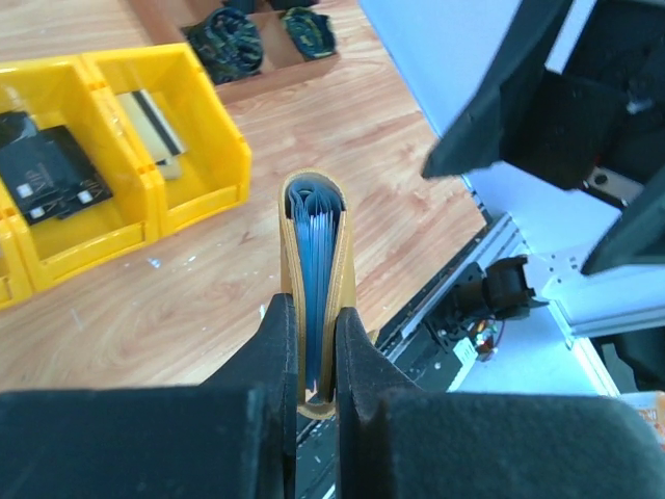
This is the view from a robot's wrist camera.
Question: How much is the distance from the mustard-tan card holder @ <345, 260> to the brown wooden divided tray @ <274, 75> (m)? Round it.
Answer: 0.54 m

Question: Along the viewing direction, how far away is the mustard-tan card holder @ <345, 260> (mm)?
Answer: 136 mm

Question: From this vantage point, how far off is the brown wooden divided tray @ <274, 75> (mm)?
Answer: 609 mm

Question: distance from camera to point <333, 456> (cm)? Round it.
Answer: 52 cm

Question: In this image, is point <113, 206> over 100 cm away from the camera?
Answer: No

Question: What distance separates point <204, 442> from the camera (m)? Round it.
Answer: 0.03 m

